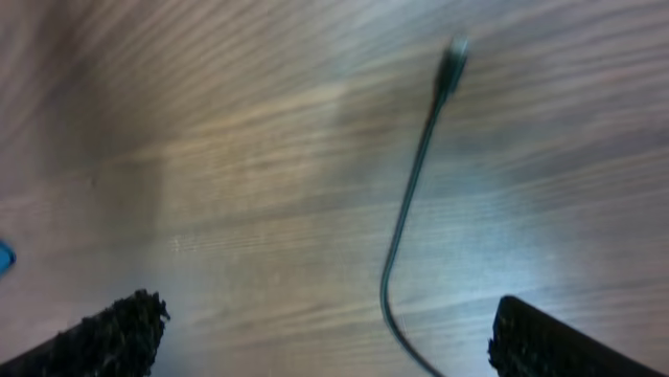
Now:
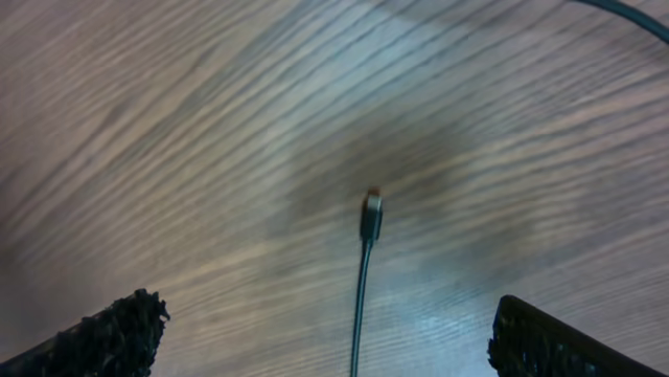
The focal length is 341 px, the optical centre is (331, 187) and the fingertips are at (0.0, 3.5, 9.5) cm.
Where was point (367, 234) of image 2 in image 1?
[442, 85]
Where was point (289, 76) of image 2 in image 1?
out of view
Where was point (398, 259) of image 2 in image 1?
[468, 121]
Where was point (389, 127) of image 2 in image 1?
out of view
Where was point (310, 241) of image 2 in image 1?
[374, 88]
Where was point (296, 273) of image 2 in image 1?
[353, 125]
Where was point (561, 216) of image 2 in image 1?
out of view
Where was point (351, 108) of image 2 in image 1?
out of view
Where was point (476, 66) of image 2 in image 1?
out of view
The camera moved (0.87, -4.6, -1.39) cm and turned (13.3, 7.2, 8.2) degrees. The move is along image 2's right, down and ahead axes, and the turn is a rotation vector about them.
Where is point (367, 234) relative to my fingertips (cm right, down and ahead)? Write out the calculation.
In image 1: (442, 85)
Lens distortion: small
Without the rotation = (442, 85) rotated by (-13.3, -7.2, -8.2) degrees = (384, 158)
Parallax in y = 158 - 234 = -76 px
Pixels from centre = 158 - 187 = -29 px
Depth = (focal length * move down - pixels from centre * move ahead) / parallax = (341 * (-4.6) - (-29) * (-1.39)) / (-76) = (-1568.6 - 40.31) / (-76) = -1608.91 / (-76) = 21.2 cm
Right of the camera = (x - centre x) * depth / focal length = (367 - 331) * 21.2 / 341 = 2.2 cm
Down from the camera = (y - centre y) * depth / focal length = (234 - 187) * 21.2 / 341 = 2.9 cm
Offset = (right, down, depth) - fingertips = (2.2, 2.9, 21.2) - (0.0, 3.5, 9.5) = (2.2, -0.6, 11.7) cm
Would the fingertips close on that exact spot? no
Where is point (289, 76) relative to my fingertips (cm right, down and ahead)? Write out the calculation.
In image 1: out of view, so can't triangulate
Depth by eye ~ 20.1 cm
Right of the camera = (x - centre x) * depth / focal length = (289 - 331) * 20.1 / 341 = -2.5 cm
Down from the camera = (y - centre y) * depth / focal length = (76 - 187) * 20.1 / 341 = -6.5 cm
Offset = (right, down, depth) - fingertips = (-2.5, -6.5, 20.1) - (0.0, 3.5, 9.5) = (-2.5, -10.0, 10.6) cm
Would the fingertips close on that exact spot? no
